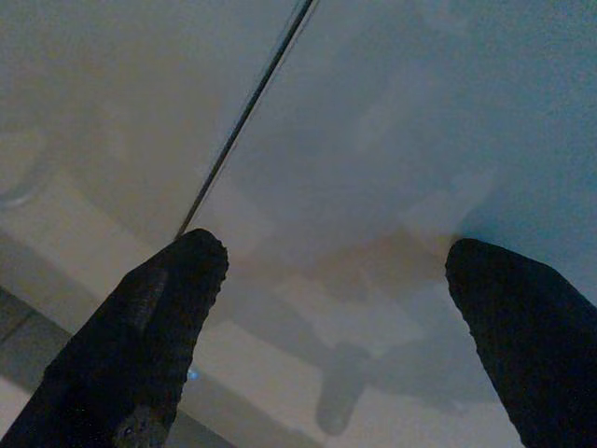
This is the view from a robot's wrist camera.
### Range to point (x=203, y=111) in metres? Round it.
About 0.13 meters

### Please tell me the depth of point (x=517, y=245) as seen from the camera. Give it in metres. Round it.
About 0.10 meters

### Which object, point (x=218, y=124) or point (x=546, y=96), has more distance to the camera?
Point (x=218, y=124)

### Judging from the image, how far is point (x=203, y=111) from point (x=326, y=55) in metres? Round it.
About 0.05 meters

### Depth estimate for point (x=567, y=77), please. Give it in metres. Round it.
About 0.08 meters

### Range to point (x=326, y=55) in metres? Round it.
About 0.09 meters

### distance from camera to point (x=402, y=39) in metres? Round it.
About 0.08 meters

